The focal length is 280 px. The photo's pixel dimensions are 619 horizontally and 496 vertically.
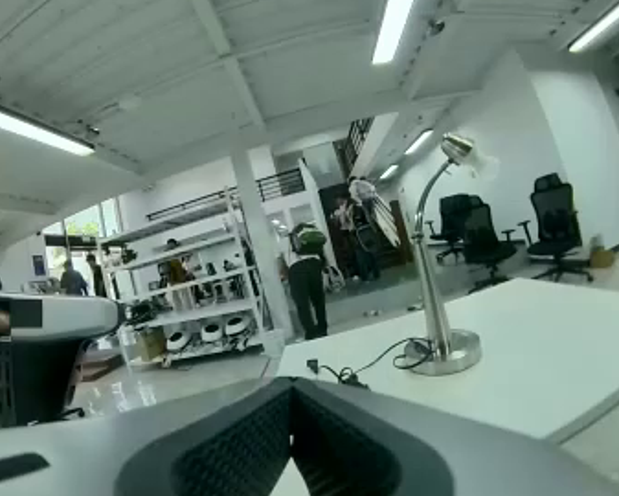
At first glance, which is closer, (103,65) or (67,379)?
(67,379)

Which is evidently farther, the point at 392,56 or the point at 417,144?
the point at 417,144

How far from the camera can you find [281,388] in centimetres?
9.3

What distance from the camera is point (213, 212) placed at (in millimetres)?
3317

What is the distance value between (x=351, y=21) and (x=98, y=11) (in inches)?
78.73

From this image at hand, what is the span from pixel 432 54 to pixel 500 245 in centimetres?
224.7

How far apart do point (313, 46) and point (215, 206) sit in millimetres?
2003

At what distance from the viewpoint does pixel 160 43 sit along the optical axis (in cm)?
168.3

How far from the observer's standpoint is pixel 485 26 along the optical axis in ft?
7.199

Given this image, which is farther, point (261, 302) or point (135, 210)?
point (135, 210)

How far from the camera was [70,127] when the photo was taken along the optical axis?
208.9cm

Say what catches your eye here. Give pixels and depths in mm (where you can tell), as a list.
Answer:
- white table [583,353]
- desk lamp [438,324]: 495 mm

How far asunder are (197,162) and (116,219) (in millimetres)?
2097

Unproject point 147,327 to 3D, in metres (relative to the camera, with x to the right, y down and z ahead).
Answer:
(-2.058, 1.037, 3.156)

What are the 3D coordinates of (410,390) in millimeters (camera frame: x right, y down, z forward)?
(169, 235, 421)

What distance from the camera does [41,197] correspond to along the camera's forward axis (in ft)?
9.951

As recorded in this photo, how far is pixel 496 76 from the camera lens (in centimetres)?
290.5

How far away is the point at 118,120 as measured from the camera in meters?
2.391
